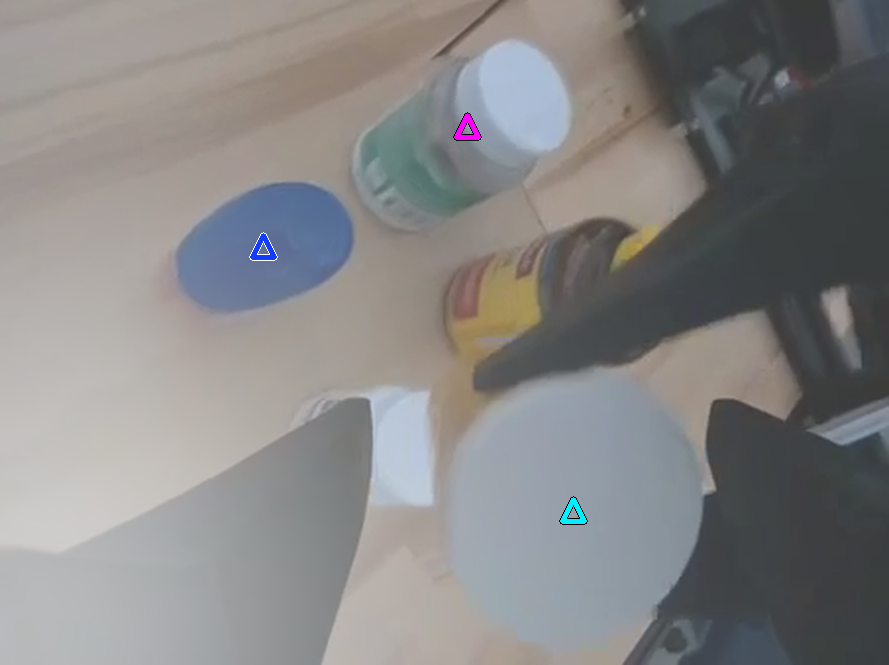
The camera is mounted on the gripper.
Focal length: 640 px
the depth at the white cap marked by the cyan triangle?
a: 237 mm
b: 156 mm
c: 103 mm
c
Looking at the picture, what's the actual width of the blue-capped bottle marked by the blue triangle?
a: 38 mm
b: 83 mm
a
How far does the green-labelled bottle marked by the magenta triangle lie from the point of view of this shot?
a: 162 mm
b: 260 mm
b
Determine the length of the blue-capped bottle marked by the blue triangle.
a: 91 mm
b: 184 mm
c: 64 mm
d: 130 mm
c
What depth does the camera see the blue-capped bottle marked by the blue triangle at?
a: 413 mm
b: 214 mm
b
